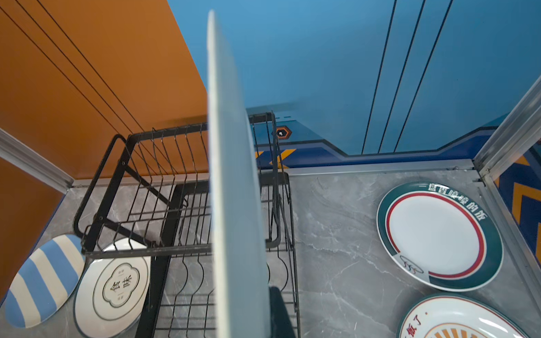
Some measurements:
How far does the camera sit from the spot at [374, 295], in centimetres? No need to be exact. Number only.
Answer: 43
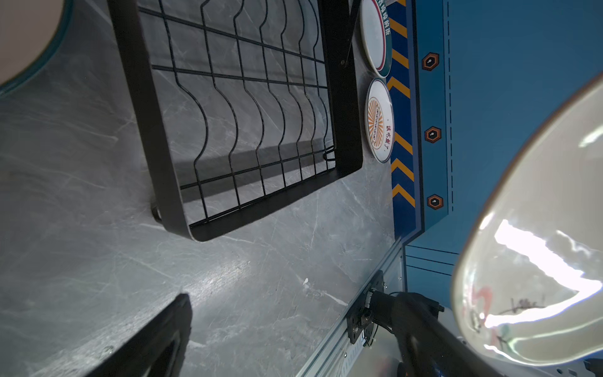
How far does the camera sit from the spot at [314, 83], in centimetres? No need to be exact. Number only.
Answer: 35
